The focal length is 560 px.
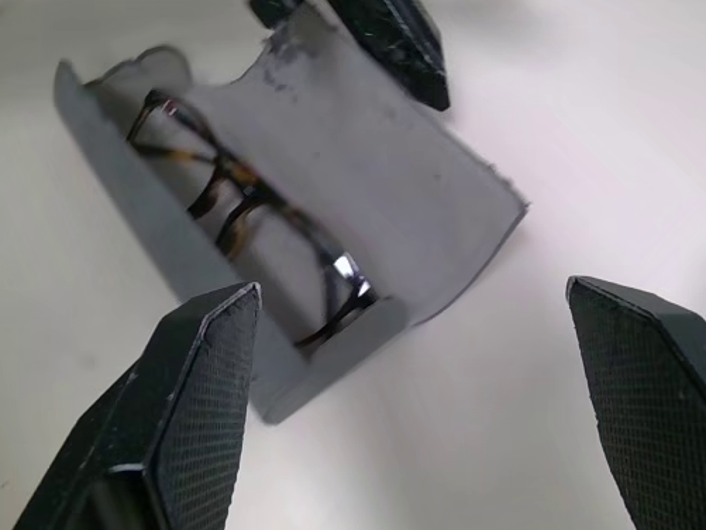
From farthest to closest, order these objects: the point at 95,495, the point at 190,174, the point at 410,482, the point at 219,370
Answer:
the point at 190,174, the point at 410,482, the point at 219,370, the point at 95,495

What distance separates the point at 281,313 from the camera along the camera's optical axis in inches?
7.97

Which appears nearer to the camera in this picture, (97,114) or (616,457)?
(616,457)

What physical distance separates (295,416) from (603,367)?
116 millimetres

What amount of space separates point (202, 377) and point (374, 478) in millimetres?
117

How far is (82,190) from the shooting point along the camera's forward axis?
22.2 centimetres

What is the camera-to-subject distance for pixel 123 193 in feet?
0.65

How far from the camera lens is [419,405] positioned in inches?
7.38

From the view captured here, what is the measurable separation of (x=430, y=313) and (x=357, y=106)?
94 millimetres

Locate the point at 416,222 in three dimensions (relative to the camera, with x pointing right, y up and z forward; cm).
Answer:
(2.6, 1.7, 22.4)

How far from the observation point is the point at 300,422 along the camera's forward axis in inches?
7.16

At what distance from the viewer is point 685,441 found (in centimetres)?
6.6

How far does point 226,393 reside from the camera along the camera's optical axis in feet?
0.27

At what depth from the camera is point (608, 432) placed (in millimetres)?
86

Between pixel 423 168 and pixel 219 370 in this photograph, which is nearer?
pixel 219 370

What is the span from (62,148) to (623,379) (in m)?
0.23

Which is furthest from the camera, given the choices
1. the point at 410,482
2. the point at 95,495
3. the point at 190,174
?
the point at 190,174

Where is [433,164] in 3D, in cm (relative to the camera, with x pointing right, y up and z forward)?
(3.3, 4.1, 22.5)

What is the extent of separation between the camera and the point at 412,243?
22.0cm

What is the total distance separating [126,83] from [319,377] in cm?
16.3

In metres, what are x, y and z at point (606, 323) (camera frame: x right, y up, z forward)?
(0.040, -0.009, 0.087)

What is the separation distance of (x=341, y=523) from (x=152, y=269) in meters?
0.11
